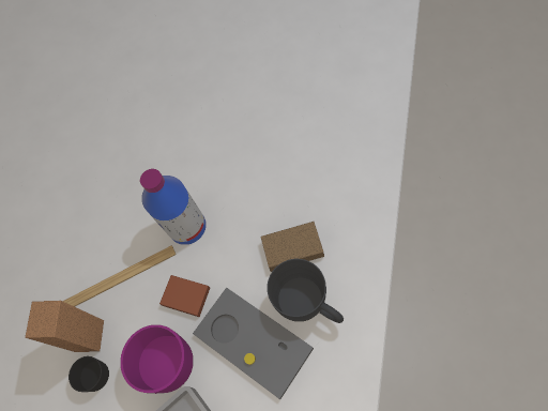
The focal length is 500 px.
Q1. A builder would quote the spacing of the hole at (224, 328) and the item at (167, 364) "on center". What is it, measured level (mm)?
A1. 101

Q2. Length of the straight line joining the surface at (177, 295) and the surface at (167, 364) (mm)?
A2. 100

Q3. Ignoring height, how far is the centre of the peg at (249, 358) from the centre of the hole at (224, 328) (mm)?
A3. 59

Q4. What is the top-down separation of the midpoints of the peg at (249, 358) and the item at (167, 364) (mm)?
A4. 129

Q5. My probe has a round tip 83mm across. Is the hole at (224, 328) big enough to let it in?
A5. No

